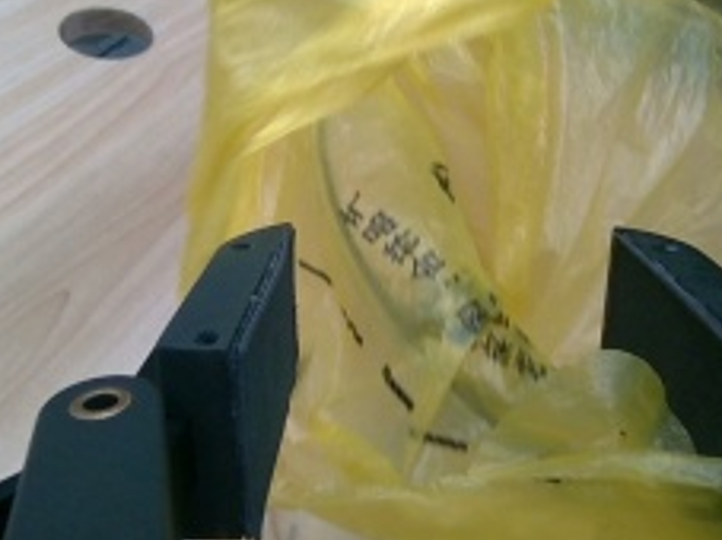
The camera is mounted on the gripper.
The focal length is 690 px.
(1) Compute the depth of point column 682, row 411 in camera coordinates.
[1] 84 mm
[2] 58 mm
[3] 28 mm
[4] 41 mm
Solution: 1
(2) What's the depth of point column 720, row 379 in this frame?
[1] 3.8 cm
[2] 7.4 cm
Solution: 2
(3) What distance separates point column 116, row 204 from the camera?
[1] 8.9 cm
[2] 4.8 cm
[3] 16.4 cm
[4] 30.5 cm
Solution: 4
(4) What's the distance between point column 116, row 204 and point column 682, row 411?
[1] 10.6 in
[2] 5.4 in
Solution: 1
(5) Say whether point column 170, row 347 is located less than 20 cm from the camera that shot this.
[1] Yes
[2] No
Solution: 1
